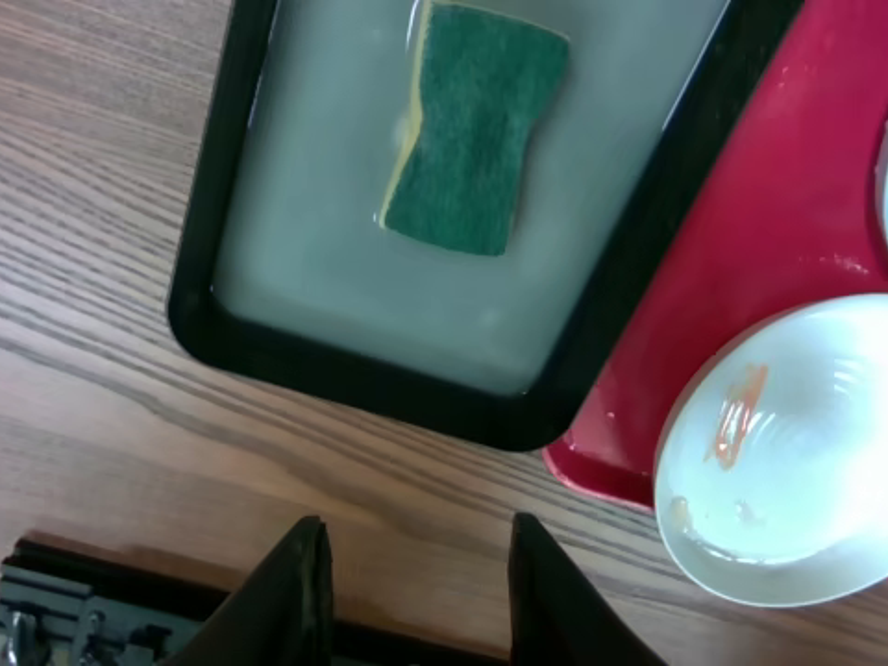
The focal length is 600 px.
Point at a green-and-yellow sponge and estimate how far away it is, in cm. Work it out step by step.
Position in the image: (491, 61)
Edge pixels: (410, 115), (526, 144)
Apparent size = √((526 - 410)² + (144 - 115)²) = 120 px
Physical size ≈ 4.8 cm
Distance = focal length · physical size / apparent size = 600 · 4.8 / 120 = 24.0 cm
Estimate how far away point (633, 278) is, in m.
0.256
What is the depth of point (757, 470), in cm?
33.5
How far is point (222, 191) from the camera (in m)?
0.255
